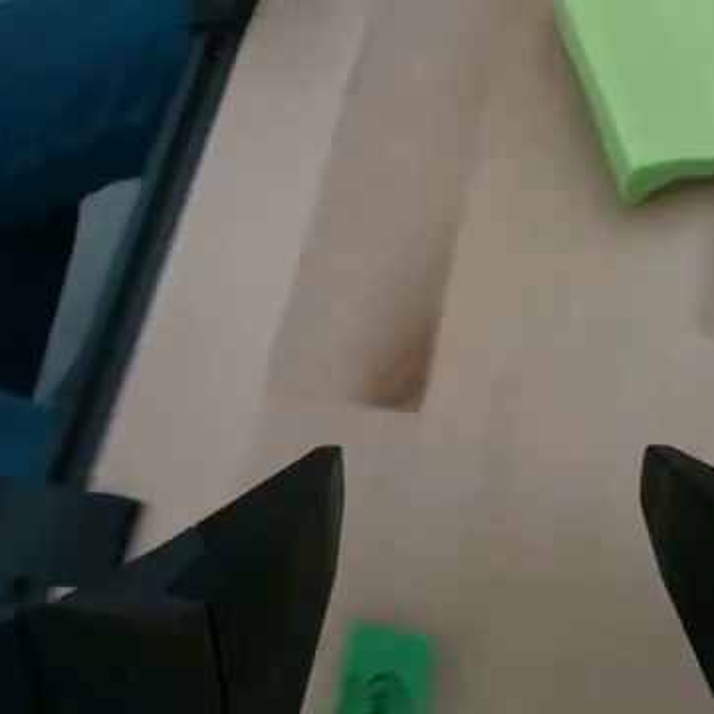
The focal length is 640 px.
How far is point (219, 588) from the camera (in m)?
0.06
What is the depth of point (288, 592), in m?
0.08
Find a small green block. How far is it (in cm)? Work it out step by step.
Pixel: (389, 673)
Edges: (346, 668), (433, 676)
Apparent size = √((433 - 346)² + (676 - 668)²) = 87 px
Real size ≈ 2.0 cm
Distance from the camera = focal length · real size / apparent size = 640 · 2.0 / 87 = 14.7 cm
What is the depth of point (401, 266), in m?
0.19
